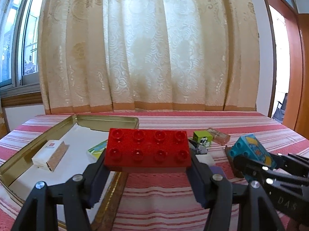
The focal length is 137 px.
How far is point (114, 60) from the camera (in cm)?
45.5
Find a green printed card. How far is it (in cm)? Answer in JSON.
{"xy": [96, 152], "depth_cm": 22.5}
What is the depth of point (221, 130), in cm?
38.7
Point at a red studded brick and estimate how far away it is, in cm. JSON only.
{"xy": [147, 152], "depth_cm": 9.3}
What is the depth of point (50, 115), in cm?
50.6
